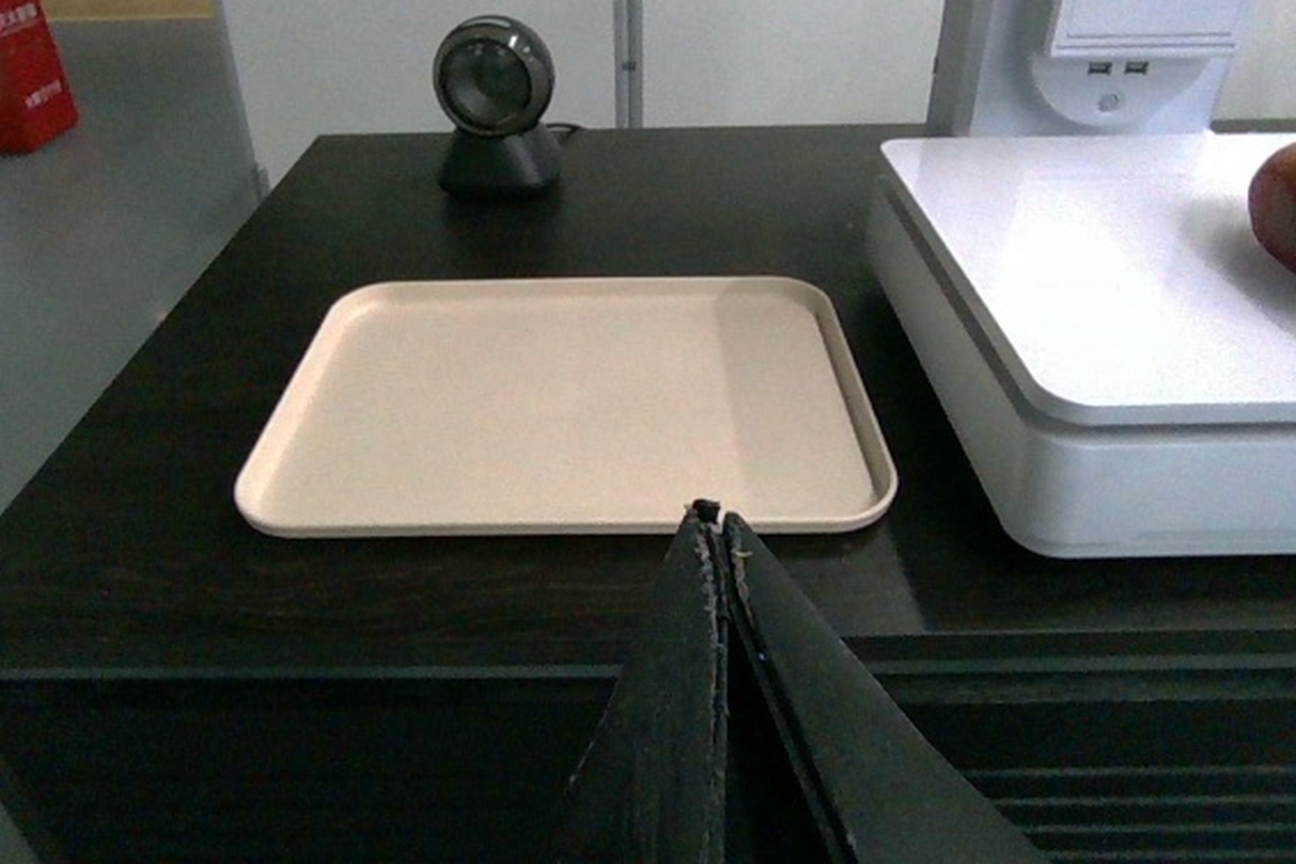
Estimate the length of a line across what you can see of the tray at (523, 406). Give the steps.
Actual size ~ 30.3 cm
Edges: (275, 409), (867, 403)
Apparent size = sqrt((867 - 275)**2 + (409 - 403)**2) = 592 px
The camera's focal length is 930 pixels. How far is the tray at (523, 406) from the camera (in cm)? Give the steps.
Distance from the camera = focal length * actual size / apparent size = 930 * 30.3 / 592 = 47.6 cm
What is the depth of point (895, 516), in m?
0.416
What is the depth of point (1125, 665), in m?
0.367
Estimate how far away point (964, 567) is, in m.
0.389
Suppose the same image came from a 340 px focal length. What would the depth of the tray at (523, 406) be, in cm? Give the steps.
Distance from the camera = focal length * actual size / apparent size = 340 * 30.3 / 592 = 17.4 cm
